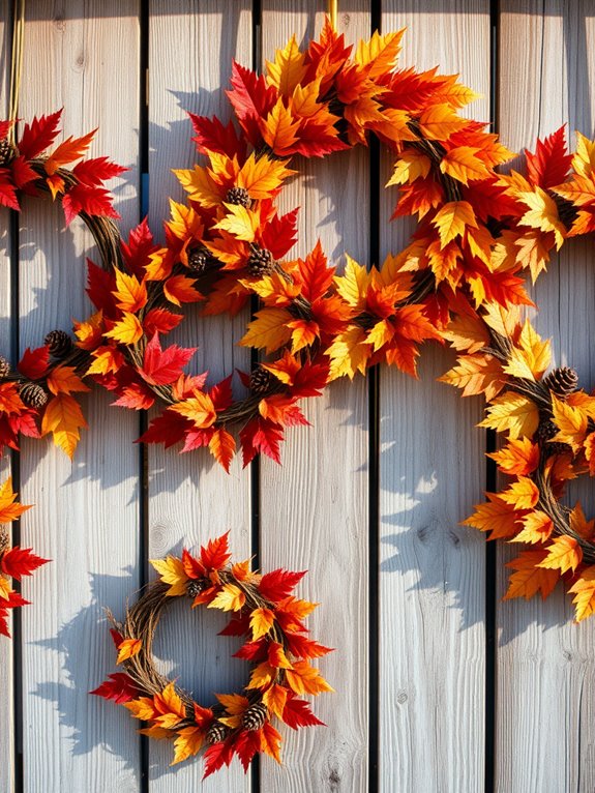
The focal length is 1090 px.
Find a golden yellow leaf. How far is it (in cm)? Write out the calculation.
Location: (287, 67)
Opposite edges: (281, 95), (294, 33)
Apparent size = sqrt((294 - 281)^2 + (95 - 33)^2) = 63 px
Actual size ≈ 7.7 cm
Distance from the camera = focal length * actual size / apparent size = 1090 * 7.7 / 63 = 133.2 cm
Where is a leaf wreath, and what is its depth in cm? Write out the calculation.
Location: (259, 648)
Opposite edges: (215, 770), (228, 532)
Apparent size = sqrt((228 - 215)^2 + (770 - 532)^2) = 238 px
Actual size ≈ 29.1 cm
Distance from the camera = focal length * actual size / apparent size = 1090 * 29.1 / 238 = 133.3 cm
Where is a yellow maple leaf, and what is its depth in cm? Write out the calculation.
Location: (63, 422)
Opposite edges: (59, 393), (70, 459)
Apparent size = sqrt((70 - 59)^2 + (459 - 393)^2) = 67 px
Actual size ≈ 8.2 cm
Distance from the camera = focal length * actual size / apparent size = 1090 * 8.2 / 67 = 133.4 cm
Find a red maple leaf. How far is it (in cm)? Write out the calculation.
Location: (117, 688)
Opposite edges: (89, 692), (137, 687)
Apparent size = sqrt((137 - 89)^2 + (692 - 687)^2) = 48 px
Actual size ≈ 5.9 cm
Distance from the camera = focal length * actual size / apparent size = 1090 * 5.9 / 48 = 134.0 cm
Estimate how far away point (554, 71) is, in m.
1.36
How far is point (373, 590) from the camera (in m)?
1.36
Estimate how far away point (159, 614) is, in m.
1.35
